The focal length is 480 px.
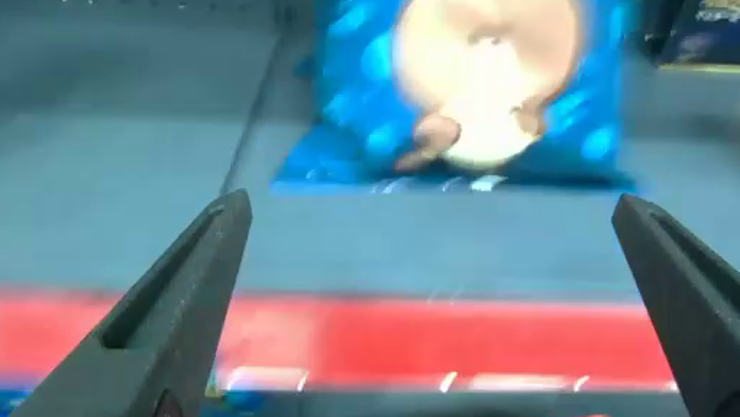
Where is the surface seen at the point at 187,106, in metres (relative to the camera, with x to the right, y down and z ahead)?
(-0.122, -0.068, 0.328)

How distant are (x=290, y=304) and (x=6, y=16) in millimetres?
416

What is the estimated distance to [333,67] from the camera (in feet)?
0.784

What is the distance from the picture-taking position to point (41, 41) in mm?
399

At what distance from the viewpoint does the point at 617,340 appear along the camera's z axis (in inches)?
8.19

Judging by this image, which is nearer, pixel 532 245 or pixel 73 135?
pixel 532 245

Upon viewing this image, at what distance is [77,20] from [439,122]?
37.4 centimetres

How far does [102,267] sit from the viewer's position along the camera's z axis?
21.9cm

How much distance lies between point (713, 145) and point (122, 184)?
372 millimetres

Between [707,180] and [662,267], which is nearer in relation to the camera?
[662,267]

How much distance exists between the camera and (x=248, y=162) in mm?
280

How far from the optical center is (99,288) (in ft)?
0.695

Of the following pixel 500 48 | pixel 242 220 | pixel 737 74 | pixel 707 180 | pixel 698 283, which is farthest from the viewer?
pixel 737 74

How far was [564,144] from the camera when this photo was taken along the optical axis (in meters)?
0.230

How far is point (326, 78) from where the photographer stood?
245mm

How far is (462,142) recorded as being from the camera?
22.9cm

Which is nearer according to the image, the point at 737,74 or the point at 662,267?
the point at 662,267

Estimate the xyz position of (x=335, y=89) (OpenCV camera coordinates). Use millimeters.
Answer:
(-17, -60, 241)

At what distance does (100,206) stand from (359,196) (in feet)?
0.434

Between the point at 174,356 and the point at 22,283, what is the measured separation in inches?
6.99

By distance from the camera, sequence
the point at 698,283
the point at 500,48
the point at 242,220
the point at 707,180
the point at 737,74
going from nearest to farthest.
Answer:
the point at 698,283
the point at 242,220
the point at 500,48
the point at 707,180
the point at 737,74

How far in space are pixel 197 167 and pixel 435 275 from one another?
15.1cm

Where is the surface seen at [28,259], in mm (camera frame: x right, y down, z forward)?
(-154, 23, 223)
